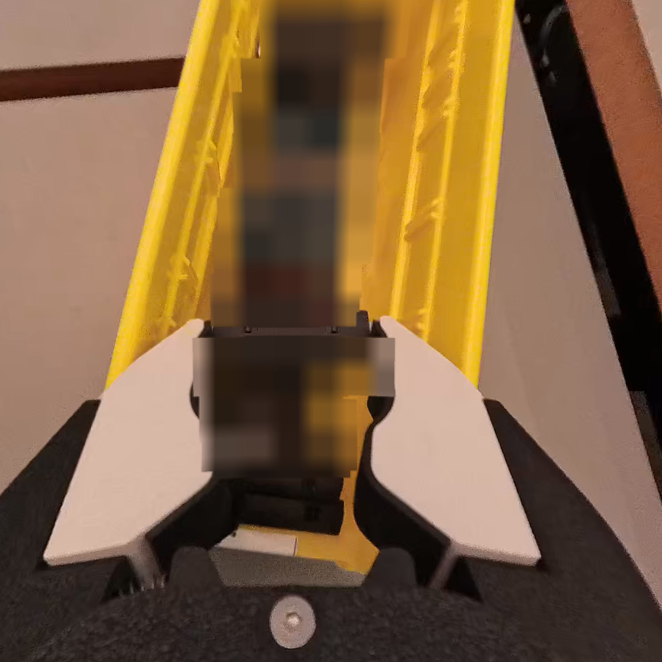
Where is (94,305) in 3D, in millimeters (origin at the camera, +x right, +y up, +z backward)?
(-127, 13, -196)

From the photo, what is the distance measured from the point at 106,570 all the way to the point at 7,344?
0.19m

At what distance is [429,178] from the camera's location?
0.18 metres

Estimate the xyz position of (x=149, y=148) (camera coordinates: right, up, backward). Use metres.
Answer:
(-0.105, 0.103, -0.217)

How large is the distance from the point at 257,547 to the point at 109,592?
0.11m

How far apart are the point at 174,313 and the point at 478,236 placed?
10.9 cm

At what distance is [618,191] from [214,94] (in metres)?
0.27

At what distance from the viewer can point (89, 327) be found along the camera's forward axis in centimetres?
19.4

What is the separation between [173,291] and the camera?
0.438 feet

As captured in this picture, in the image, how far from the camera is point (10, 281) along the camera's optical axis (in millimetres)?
187

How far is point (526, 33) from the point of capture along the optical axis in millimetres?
511

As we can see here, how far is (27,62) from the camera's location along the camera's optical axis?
0.21m

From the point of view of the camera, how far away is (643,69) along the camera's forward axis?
0.24 metres

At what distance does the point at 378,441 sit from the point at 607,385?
24.7cm

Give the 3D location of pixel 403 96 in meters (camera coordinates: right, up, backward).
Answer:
(0.038, 0.128, -0.226)

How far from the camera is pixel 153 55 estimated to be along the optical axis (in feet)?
0.74

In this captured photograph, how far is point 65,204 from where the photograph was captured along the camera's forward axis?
0.20 meters

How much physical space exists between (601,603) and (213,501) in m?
0.06
